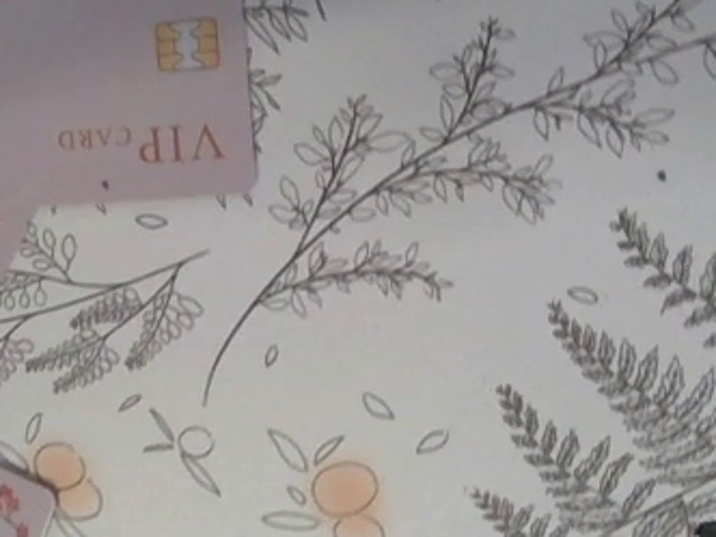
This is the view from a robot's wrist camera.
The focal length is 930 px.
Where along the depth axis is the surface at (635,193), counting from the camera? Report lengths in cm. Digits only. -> 16.5
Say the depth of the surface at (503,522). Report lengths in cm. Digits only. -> 18.0
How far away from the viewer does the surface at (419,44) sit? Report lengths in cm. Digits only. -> 16.1
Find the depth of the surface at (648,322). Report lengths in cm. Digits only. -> 17.0
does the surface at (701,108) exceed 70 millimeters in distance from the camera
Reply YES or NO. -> YES
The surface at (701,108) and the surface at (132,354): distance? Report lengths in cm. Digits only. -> 11.1
